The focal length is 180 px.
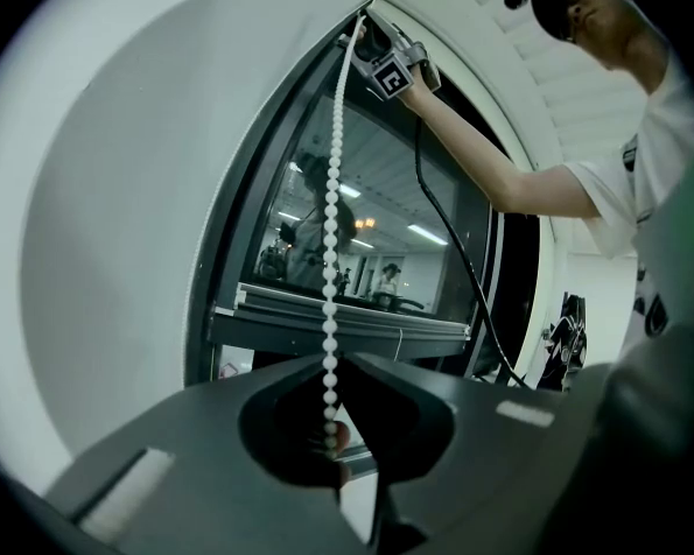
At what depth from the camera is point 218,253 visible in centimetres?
23.5

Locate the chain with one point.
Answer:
(333, 205)

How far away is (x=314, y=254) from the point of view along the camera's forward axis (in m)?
0.323

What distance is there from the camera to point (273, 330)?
0.287 meters

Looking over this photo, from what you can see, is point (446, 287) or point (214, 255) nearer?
point (214, 255)

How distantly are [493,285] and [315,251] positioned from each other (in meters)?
0.634

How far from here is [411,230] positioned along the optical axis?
0.424 m

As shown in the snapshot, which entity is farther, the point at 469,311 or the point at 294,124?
the point at 469,311

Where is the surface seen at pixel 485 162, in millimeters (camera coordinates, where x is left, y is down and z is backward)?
(-237, -192, -219)

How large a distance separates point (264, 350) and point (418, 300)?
0.381 meters

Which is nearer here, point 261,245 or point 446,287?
point 261,245

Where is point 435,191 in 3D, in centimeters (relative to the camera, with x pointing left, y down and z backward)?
(-25.8, -24.7, -44.7)

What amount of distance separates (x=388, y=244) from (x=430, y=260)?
151mm

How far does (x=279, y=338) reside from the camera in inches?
11.53

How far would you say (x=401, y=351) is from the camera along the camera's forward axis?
1.373 feet

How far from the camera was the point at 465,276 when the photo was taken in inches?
20.92

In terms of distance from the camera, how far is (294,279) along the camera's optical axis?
0.312m

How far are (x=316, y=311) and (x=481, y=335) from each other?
596 millimetres
